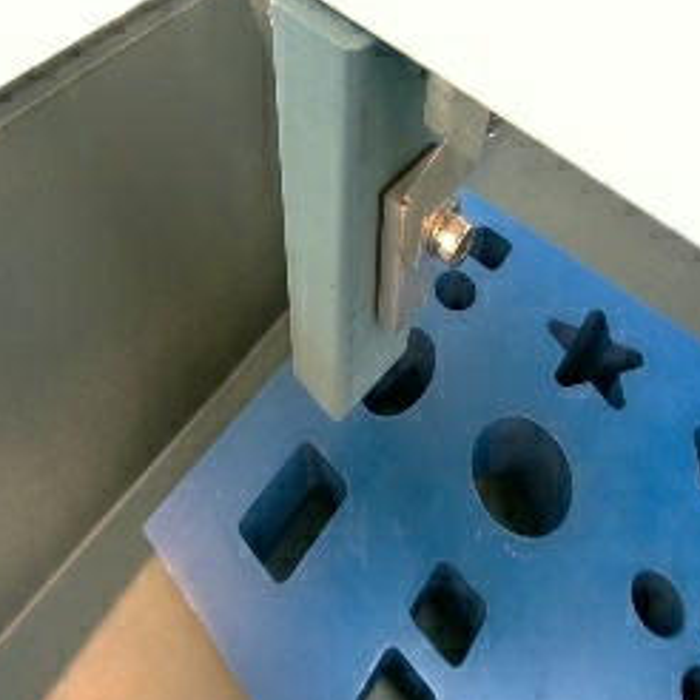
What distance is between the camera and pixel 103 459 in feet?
0.759

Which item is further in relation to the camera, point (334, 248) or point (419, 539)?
point (419, 539)

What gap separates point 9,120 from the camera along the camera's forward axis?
0.566ft

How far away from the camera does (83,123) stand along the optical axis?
19.1 cm

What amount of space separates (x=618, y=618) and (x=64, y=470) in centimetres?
25.1

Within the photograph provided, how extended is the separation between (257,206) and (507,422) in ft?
0.550

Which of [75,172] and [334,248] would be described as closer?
[334,248]

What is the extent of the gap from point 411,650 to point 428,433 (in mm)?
69

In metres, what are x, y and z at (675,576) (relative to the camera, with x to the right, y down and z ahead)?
(0.126, 0.066, 0.171)

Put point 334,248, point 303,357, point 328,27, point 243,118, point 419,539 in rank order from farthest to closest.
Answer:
point 243,118, point 419,539, point 303,357, point 334,248, point 328,27

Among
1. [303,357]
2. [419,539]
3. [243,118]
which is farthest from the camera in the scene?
[243,118]

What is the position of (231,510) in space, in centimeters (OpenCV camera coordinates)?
(-5.0, 5.1, 18.8)

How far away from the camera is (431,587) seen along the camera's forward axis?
7.50 inches

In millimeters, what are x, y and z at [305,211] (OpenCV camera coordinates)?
(-11, -26, 113)

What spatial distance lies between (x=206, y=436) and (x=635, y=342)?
0.768 feet

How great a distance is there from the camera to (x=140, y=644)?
0.689 feet

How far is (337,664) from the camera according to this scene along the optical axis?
161 millimetres

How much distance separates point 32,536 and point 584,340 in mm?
291

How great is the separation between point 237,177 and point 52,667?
207 mm

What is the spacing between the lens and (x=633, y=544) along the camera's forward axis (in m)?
0.177

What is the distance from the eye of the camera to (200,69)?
8.74 inches

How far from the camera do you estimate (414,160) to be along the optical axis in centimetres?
10.9
